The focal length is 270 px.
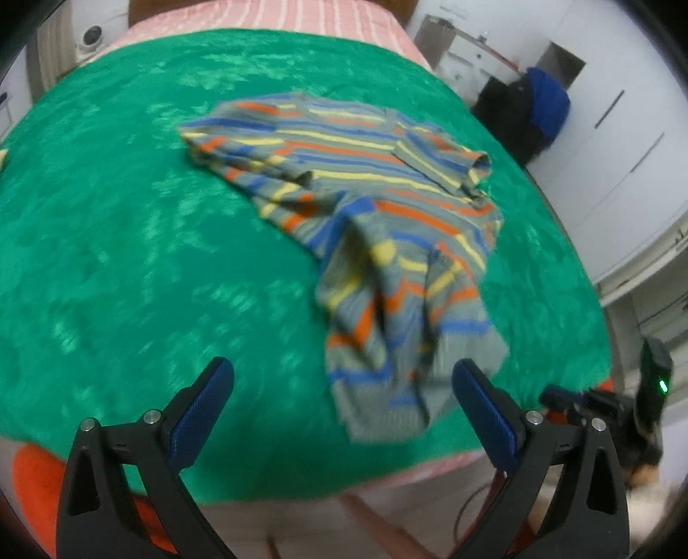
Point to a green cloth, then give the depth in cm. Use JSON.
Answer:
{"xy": [128, 214], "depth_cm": 18.8}

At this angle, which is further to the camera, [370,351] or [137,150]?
[137,150]

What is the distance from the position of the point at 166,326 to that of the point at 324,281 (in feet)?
0.418

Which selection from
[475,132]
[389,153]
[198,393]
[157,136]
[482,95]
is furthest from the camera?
[482,95]

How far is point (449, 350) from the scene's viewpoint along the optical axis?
0.579ft

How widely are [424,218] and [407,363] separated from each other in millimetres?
157

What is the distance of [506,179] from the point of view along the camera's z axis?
1.416ft

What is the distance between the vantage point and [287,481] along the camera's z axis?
160mm

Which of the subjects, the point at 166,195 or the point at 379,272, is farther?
the point at 166,195

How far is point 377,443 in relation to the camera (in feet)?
0.612

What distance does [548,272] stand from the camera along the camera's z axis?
33.7 cm

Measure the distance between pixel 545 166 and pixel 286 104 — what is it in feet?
8.444

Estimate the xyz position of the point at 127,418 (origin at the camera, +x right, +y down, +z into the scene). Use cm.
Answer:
(-16.3, 9.9, 13.7)

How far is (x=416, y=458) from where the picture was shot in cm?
19.2

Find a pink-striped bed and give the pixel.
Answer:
(280,13)

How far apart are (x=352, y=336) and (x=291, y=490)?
5.16 inches

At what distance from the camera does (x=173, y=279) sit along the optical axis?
7.37 inches

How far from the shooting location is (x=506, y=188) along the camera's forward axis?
412 mm

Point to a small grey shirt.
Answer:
[369,206]

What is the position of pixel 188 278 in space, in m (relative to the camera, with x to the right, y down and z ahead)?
(-0.123, -0.008, 0.191)
